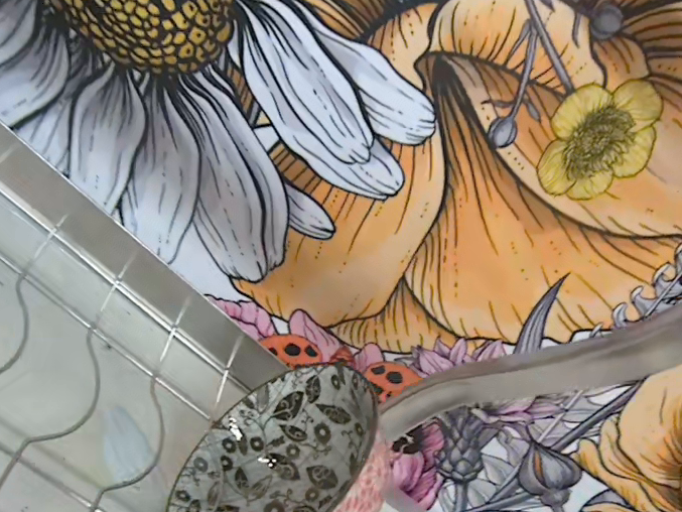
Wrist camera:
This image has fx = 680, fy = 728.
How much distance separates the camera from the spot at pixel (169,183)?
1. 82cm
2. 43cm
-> 2
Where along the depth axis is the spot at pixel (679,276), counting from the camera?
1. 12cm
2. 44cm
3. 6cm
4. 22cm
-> 2
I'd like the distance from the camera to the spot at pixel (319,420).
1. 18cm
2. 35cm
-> 2
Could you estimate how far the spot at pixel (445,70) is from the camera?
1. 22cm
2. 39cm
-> 2
